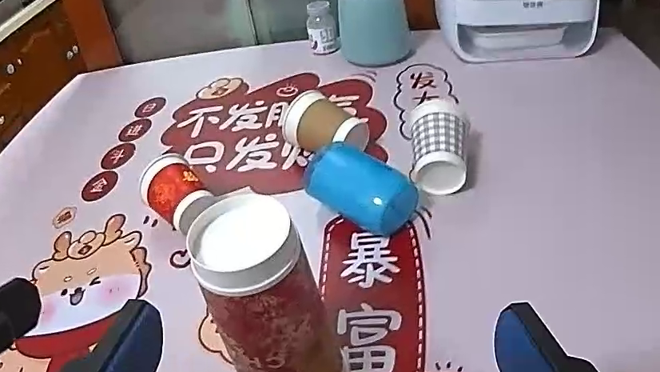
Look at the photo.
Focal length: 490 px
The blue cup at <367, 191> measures 0.065 meters across.
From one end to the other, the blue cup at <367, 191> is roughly 0.119 meters.
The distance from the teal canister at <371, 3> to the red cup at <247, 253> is 0.558 meters.
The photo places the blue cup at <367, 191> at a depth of 0.474 meters.
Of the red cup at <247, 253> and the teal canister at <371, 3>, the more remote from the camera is the teal canister.
